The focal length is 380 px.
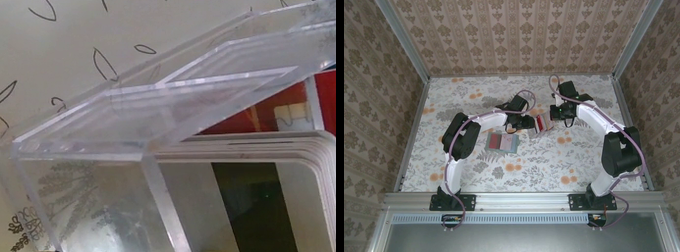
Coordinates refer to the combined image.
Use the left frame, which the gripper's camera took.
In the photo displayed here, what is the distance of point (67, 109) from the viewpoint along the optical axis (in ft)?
0.33

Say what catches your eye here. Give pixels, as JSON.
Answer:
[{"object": "clear card holder", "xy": [198, 79]}]

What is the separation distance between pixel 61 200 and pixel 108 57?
0.04 m

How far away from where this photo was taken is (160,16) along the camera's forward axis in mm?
113

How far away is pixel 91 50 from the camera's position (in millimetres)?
101

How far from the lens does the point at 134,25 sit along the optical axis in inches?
4.25

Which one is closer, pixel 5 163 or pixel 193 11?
pixel 5 163

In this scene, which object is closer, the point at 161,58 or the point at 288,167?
the point at 288,167

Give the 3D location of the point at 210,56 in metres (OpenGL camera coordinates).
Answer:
(0.012, 0.020, -0.115)

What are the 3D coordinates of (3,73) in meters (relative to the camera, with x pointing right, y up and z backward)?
(-0.040, 0.013, -0.089)

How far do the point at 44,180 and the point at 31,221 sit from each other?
11mm

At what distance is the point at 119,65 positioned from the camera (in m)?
0.11

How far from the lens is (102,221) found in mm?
108

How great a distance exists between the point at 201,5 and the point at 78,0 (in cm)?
4.1

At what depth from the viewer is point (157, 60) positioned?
11.4 cm

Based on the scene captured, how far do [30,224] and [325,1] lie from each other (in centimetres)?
12.9

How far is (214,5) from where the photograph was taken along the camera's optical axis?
0.12 meters

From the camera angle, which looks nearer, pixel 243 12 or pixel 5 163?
pixel 5 163
